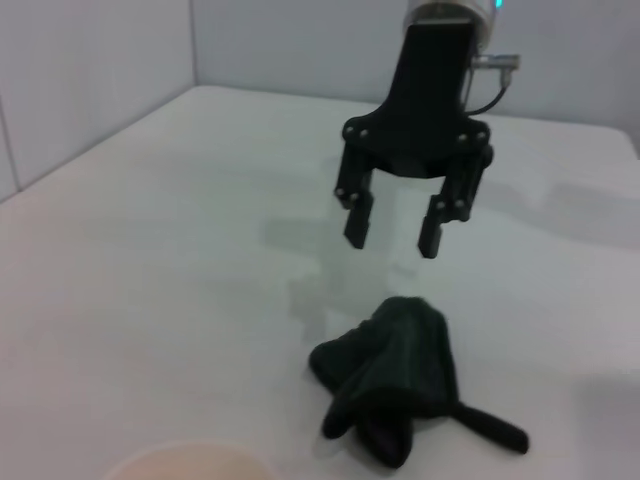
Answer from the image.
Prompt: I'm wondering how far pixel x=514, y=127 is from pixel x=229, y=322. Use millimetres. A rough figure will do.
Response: 520 mm

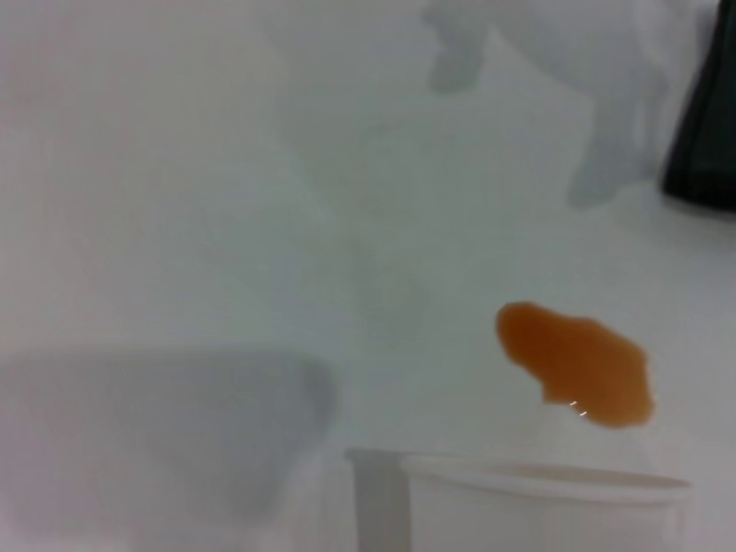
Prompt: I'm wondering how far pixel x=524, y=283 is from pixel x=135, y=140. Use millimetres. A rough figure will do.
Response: 140 mm

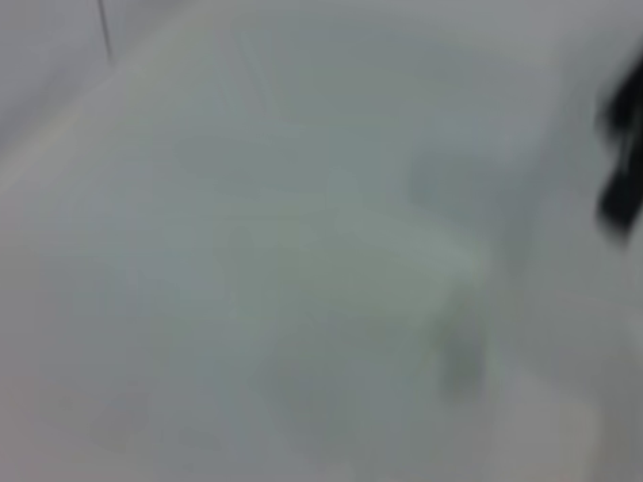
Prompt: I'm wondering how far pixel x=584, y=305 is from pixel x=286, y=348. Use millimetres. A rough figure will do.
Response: 130 mm

